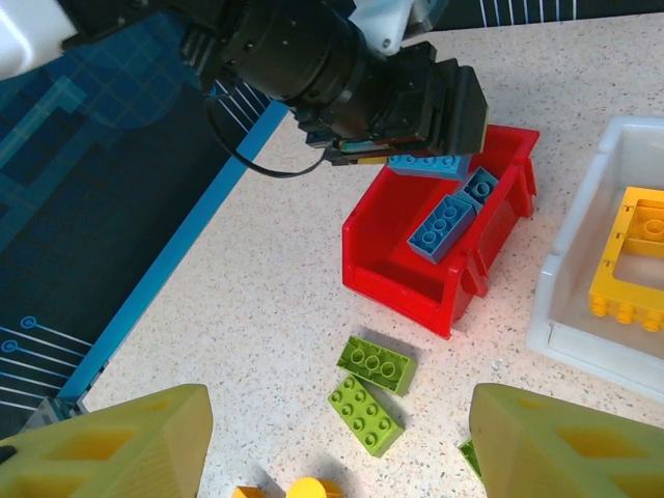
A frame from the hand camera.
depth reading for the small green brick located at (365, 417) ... 13 inches
